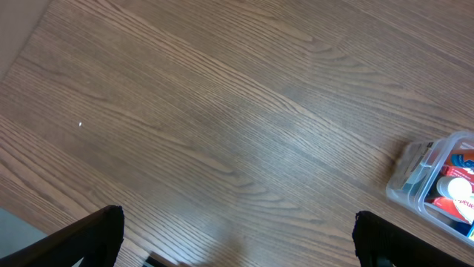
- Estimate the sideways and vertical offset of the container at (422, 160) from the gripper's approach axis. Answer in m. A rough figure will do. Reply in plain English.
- Shift 0.28 m right and 0.12 m down.
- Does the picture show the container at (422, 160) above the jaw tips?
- Yes.
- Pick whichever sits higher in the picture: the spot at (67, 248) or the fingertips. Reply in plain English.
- In the picture, the fingertips appear higher than the spot at (67, 248).
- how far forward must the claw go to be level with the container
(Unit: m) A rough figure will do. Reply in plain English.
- Approx. 0.24 m.
